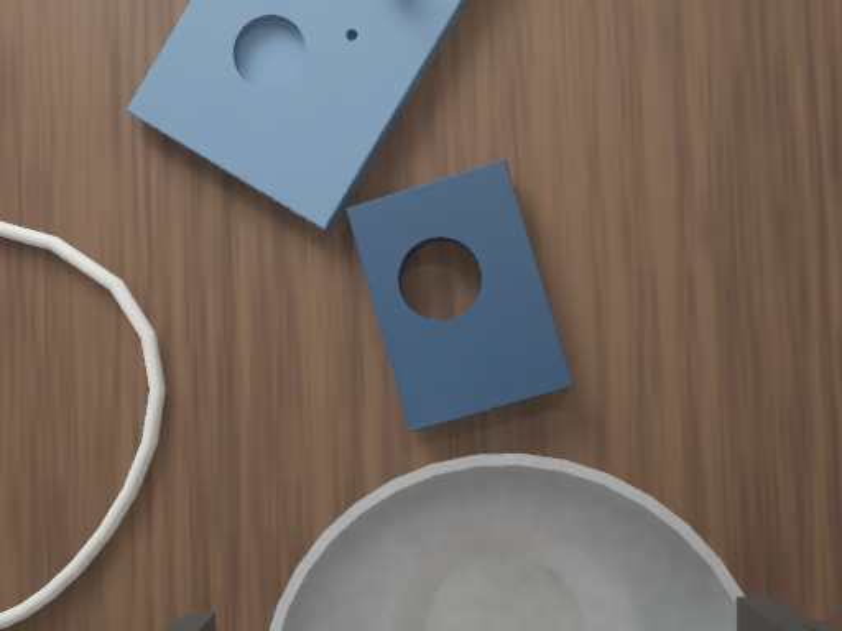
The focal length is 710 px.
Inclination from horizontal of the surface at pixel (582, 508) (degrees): 53
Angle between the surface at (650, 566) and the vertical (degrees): 36
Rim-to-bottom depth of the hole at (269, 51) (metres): 0.004
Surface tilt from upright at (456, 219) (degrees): 90
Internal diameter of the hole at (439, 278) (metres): 0.027
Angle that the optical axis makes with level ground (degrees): 84
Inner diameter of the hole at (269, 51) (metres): 0.025
